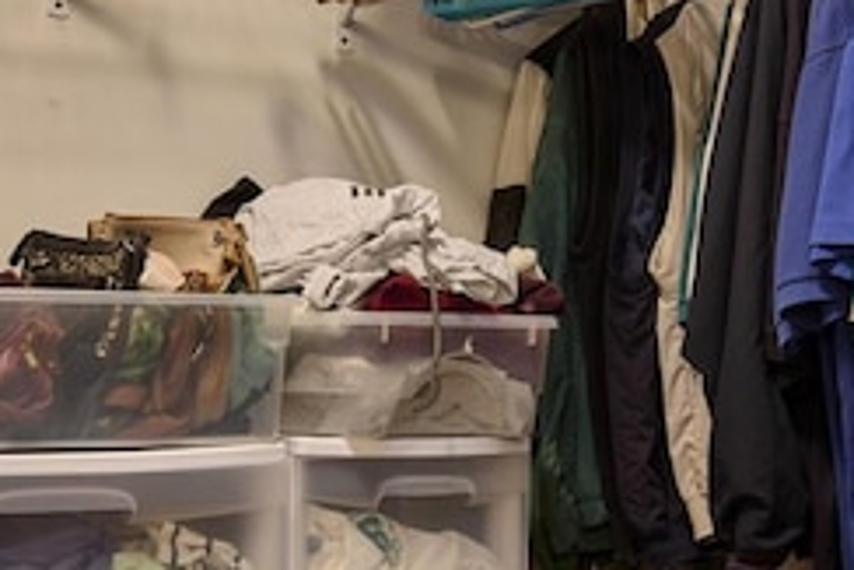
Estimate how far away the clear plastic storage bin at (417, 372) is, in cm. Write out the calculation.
Opposite edges: (283, 379), (542, 379)
Physical size ≈ 28.0 cm
Size in pixels = 542 - 283 = 259 px
Focal length ≈ 2050 px
Distance = focal length × physical size / size in pixels = 2050 × 28.0 / 259 = 221.6 cm
